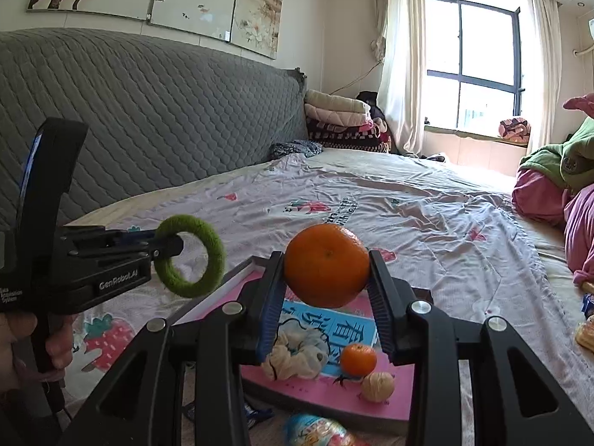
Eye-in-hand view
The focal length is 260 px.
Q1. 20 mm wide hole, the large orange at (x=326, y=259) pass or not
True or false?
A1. False.

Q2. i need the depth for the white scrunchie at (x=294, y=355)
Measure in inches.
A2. 8.8 in.

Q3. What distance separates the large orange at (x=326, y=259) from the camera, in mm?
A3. 104 mm.

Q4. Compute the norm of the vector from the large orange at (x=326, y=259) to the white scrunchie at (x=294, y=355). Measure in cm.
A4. 18.6 cm.

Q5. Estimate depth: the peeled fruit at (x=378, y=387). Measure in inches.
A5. 7.6 in.

